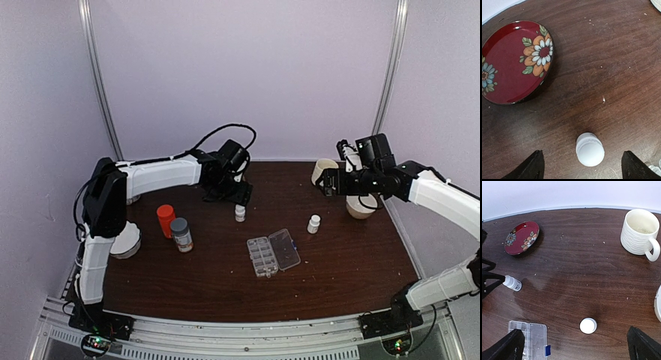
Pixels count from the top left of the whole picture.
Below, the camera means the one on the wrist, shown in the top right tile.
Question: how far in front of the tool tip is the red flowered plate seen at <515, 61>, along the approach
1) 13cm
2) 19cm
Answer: 1) 13cm

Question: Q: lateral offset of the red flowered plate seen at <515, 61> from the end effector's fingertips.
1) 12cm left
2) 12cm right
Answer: 1) 12cm left

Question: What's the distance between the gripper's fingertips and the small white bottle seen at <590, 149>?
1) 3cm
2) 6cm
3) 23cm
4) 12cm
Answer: 1) 3cm

